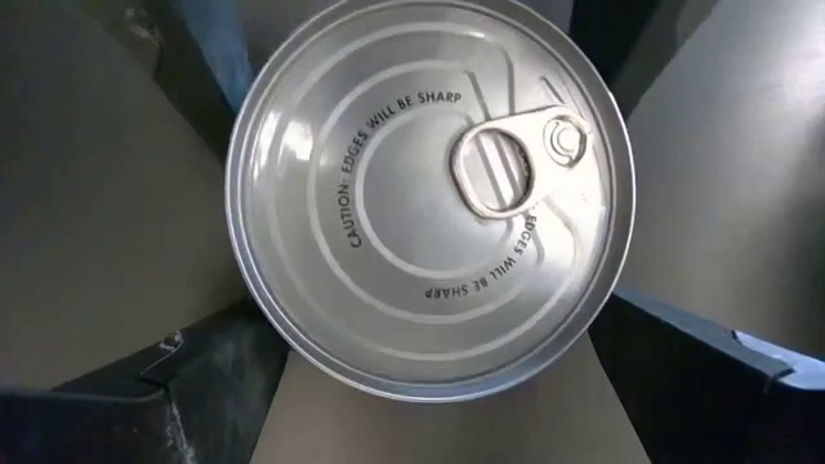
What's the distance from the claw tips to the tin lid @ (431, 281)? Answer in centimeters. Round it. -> 3
